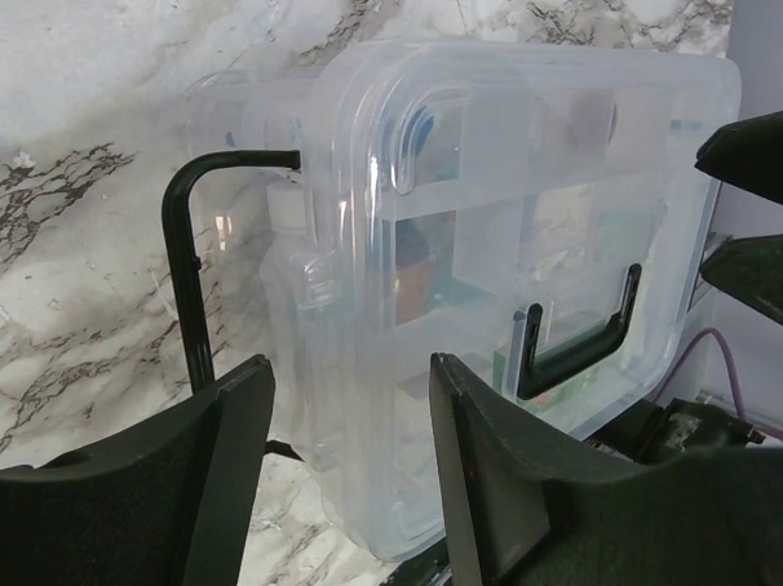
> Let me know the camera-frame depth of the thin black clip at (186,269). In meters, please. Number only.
0.147
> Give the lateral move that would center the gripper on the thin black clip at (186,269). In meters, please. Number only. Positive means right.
-0.047
